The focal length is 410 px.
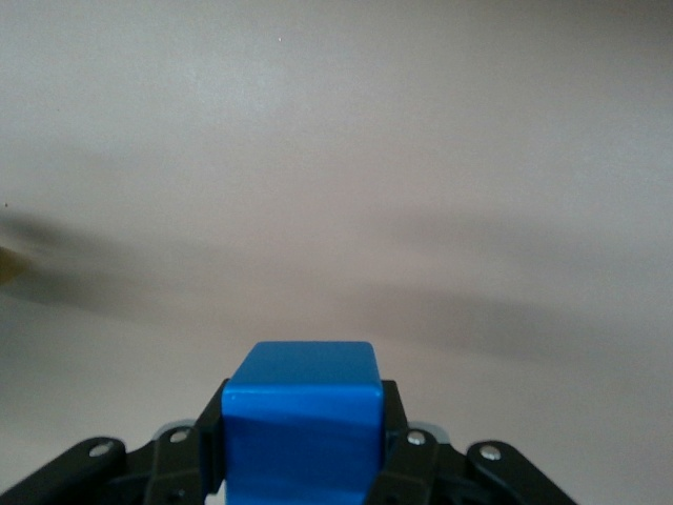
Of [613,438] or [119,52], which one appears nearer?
[119,52]

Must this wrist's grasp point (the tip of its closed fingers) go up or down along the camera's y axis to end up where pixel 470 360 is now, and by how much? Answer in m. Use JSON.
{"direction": "down", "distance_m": 0.048}

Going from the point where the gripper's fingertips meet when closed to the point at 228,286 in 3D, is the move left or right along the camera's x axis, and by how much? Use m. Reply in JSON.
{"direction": "left", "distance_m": 0.103}

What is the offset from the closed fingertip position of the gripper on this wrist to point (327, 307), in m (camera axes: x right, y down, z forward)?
(-0.001, -0.006, 0.248)

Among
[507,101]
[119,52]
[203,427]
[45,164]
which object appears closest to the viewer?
[203,427]

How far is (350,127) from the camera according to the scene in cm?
36.7

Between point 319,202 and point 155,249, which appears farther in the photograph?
point 155,249

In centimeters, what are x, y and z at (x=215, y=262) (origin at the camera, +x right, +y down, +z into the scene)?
(-12.6, 0.8, 41.3)

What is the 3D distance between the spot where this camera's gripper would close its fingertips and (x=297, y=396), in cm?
4.2

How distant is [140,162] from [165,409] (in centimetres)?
27.7

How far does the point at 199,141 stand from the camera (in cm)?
38.4

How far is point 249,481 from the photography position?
126 millimetres

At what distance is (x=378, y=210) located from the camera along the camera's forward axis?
15.08 inches

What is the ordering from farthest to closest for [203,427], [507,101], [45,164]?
[45,164] > [507,101] > [203,427]

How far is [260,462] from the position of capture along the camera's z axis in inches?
4.96

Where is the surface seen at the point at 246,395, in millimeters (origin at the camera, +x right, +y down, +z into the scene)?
(-29, 44, 126)

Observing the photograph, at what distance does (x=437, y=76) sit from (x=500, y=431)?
0.360 metres

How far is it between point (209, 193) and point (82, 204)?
138 mm

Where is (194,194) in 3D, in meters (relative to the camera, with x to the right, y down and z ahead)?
(-0.142, -0.059, 0.398)

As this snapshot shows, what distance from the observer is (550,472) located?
433 mm

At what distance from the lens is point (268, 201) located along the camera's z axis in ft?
1.284

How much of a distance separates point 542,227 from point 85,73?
45.0 cm

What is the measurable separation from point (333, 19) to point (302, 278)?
0.236 meters

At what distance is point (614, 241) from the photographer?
36.8 centimetres

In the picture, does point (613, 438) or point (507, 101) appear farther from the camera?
point (613, 438)

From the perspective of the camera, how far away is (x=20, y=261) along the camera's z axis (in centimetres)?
43.6

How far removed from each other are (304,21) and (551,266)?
0.314 metres
